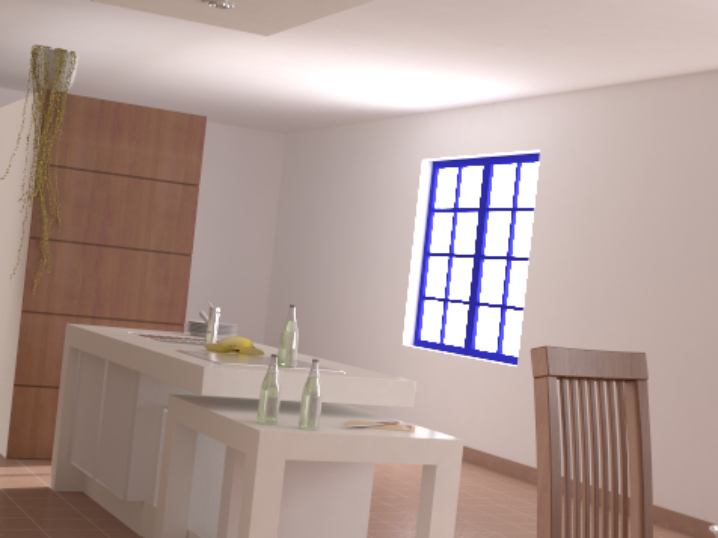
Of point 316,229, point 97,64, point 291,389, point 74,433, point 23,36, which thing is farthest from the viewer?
point 316,229

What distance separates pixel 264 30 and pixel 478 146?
117 inches

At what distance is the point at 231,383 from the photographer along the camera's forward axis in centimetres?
472

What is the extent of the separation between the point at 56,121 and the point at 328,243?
4639 millimetres

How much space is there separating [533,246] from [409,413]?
199 centimetres

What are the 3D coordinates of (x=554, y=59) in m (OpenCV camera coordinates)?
(1.09, -1.17, 7.40)

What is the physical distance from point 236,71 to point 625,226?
3064 millimetres

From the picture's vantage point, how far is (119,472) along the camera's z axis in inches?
224

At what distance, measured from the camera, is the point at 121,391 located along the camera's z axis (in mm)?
5789

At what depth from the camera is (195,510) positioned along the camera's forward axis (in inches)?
199

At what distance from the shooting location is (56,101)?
745 cm

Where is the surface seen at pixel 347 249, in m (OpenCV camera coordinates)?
(-0.09, -0.16, 11.40)

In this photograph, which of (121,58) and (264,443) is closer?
(264,443)

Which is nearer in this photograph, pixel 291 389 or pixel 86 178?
pixel 291 389

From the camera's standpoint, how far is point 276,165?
13.0 meters

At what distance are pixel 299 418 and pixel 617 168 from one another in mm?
4027

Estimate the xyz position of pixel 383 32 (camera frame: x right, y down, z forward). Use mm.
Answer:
(138, -1270, 7236)

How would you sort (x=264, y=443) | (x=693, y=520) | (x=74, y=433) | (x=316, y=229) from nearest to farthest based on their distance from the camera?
1. (x=264, y=443)
2. (x=74, y=433)
3. (x=693, y=520)
4. (x=316, y=229)

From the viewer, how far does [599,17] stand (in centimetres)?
620

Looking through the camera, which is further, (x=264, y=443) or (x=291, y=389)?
(x=291, y=389)

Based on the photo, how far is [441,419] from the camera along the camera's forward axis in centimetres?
958

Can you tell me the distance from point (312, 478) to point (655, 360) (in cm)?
311

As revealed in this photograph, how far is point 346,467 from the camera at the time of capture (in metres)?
4.90
